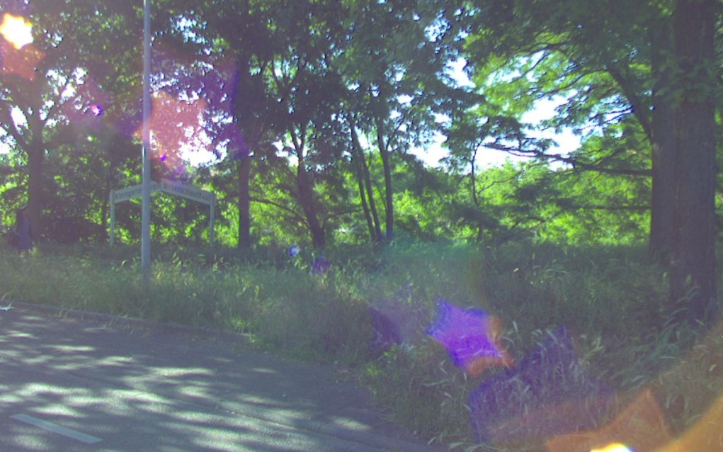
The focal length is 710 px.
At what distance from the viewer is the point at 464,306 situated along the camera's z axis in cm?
652

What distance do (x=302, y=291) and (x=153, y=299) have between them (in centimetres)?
263

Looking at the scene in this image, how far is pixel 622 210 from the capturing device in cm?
2585

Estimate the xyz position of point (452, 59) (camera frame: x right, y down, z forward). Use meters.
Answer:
(1.47, -2.68, 12.06)

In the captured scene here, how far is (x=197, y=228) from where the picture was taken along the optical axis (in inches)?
1215

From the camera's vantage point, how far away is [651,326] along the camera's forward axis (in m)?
6.13

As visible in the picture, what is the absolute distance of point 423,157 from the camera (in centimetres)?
2222

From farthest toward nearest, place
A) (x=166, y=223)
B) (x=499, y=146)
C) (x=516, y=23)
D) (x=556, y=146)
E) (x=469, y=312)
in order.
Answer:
(x=166, y=223)
(x=556, y=146)
(x=499, y=146)
(x=516, y=23)
(x=469, y=312)

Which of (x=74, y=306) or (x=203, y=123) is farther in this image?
(x=203, y=123)

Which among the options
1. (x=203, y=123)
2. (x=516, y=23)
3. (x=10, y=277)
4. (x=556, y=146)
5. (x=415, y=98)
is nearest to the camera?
(x=516, y=23)

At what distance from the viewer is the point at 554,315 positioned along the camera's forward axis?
19.5 ft

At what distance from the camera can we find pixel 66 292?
33.2 feet

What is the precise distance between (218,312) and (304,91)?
9672 mm

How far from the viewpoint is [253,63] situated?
17277mm

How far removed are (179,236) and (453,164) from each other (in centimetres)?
1141

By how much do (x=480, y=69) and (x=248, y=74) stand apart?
42.8 ft

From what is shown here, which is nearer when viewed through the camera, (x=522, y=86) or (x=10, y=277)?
(x=10, y=277)

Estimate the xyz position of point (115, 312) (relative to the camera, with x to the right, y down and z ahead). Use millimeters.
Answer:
(-3457, 1200, 9586)

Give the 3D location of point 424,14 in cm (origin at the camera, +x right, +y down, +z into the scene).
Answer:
(41, -139, 487)

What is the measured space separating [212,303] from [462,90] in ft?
58.1

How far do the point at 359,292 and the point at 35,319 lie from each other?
4.83 m

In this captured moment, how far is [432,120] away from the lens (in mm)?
22330

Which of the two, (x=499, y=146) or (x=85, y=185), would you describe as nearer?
(x=499, y=146)
